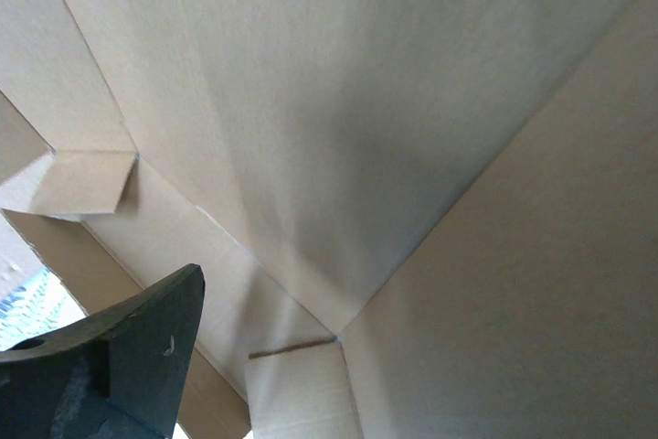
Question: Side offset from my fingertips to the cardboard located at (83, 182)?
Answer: left: 139 millimeters

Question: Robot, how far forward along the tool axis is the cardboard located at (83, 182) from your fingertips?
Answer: 102 millimeters

